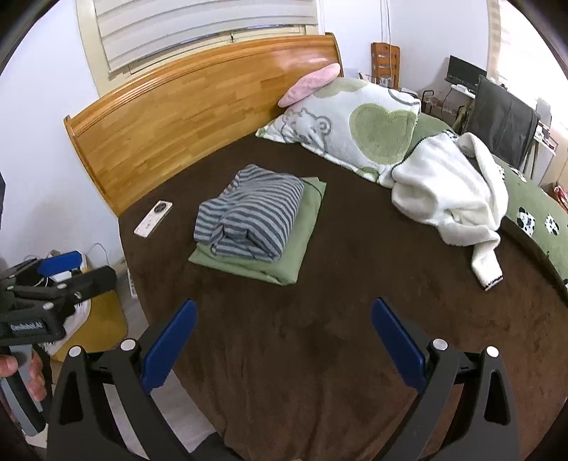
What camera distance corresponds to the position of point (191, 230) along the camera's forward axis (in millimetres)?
598

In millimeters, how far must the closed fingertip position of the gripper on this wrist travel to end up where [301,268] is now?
377

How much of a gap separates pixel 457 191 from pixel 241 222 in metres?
0.583

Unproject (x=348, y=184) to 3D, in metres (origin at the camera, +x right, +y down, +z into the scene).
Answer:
(0.214, -0.165, 0.669)

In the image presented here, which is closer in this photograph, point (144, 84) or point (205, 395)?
point (205, 395)

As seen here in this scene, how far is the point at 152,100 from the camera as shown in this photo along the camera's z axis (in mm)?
579

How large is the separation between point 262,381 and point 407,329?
1.203 feet

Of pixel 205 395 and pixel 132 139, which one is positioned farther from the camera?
pixel 132 139

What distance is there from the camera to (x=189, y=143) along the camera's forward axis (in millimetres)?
777

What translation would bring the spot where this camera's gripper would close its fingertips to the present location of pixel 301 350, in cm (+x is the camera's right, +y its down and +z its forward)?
(3.6, 18.8, 25.4)

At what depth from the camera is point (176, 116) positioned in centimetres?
67.9

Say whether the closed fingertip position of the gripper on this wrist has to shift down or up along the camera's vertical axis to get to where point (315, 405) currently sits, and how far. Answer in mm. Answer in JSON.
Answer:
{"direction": "down", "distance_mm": 275}

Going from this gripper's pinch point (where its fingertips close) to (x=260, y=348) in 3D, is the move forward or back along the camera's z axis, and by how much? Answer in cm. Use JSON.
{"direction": "forward", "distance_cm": 26.2}

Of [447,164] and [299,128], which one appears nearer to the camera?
[447,164]

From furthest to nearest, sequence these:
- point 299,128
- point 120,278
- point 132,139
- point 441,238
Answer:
point 120,278, point 299,128, point 132,139, point 441,238

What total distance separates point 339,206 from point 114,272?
579 mm

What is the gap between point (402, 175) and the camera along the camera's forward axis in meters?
0.579

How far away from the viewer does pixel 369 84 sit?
63.5cm

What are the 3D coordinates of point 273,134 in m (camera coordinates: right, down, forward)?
(-0.036, -0.437, 0.874)

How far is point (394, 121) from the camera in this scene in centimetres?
59.8

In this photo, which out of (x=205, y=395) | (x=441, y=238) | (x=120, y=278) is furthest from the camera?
(x=120, y=278)

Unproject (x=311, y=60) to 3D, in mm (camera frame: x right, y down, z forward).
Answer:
(159, -967, 906)

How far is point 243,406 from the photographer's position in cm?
31.3

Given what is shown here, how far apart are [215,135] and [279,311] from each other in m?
0.761

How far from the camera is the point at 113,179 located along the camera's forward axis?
0.622m

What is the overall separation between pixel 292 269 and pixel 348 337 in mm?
189

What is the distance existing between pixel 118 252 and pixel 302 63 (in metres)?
1.406
